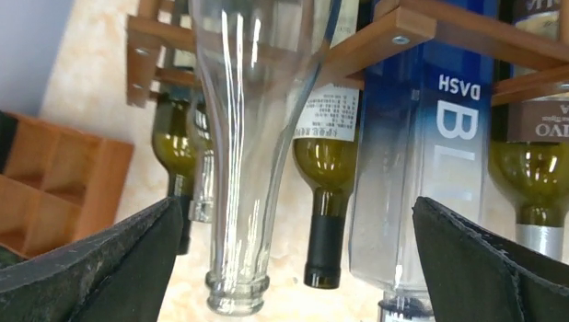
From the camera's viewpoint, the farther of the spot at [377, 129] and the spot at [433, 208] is the spot at [377, 129].
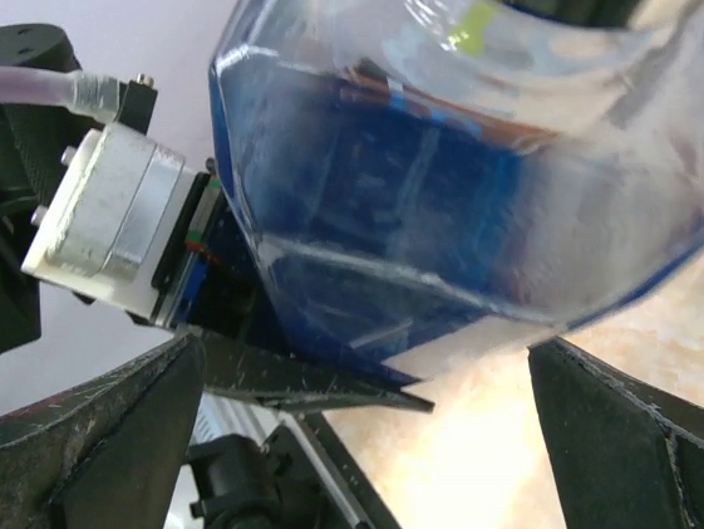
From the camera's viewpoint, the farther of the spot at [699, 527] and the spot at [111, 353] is the spot at [111, 353].
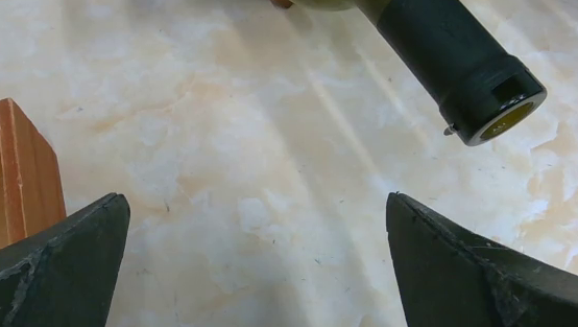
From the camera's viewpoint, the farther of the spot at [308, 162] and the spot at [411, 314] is the spot at [308, 162].
